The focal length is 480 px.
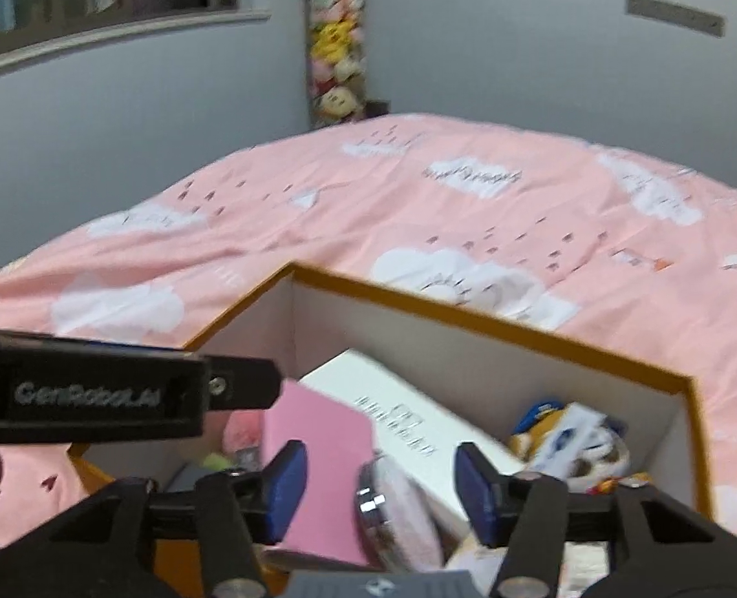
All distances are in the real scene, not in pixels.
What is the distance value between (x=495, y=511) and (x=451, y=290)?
1.396 feet

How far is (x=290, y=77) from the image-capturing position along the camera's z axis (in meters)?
2.191

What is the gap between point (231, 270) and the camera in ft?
1.558

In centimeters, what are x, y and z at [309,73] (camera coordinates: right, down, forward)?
(-30.2, -116.2, 228.8)

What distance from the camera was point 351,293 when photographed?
34.6cm

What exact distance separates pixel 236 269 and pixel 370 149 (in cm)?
65.5

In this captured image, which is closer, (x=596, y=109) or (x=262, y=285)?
(x=262, y=285)

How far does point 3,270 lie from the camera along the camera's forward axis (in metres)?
0.426

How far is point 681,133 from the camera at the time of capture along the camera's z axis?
167.8 cm

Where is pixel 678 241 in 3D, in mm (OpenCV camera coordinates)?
(511, -106, 683)

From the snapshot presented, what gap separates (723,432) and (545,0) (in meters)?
2.075

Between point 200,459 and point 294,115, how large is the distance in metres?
2.261

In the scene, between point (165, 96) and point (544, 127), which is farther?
point (544, 127)

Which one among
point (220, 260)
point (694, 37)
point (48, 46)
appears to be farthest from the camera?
point (694, 37)

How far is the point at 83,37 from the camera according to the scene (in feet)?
3.992

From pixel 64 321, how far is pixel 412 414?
1.081ft

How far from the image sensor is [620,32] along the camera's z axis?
1.630 m

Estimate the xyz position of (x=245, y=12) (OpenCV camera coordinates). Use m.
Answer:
(-0.536, -1.262, 1.808)

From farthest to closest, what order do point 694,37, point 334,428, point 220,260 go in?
point 694,37 → point 220,260 → point 334,428

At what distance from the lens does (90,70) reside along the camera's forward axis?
128.9cm

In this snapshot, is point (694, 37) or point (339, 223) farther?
point (694, 37)

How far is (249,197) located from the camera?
0.790 meters

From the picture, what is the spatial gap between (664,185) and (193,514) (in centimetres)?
105.8
